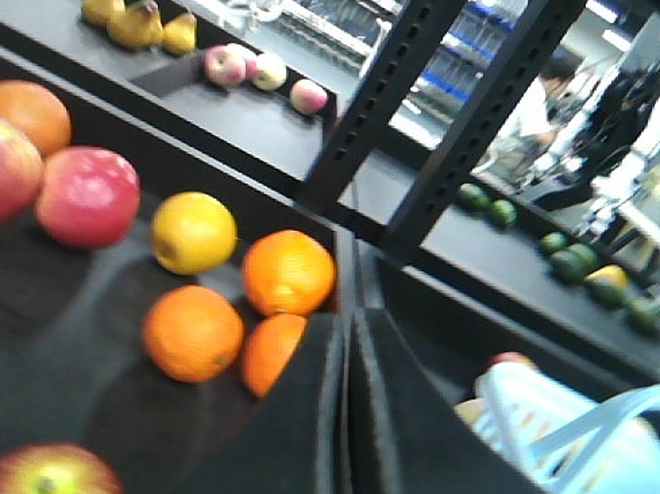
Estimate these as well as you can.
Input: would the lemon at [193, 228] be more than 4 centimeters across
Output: yes
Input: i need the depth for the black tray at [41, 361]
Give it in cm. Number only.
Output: 48.7
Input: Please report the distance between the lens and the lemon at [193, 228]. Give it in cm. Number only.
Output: 65.1
